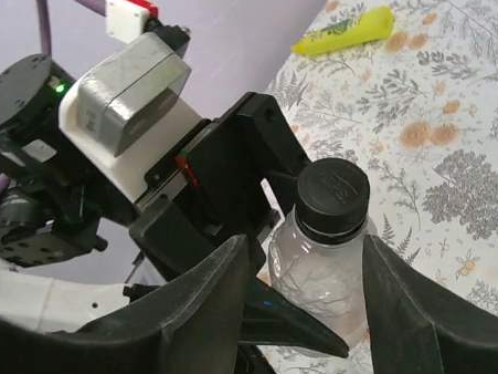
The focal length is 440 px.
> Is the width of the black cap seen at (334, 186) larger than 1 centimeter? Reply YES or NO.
YES
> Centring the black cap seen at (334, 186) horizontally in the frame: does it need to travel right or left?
left
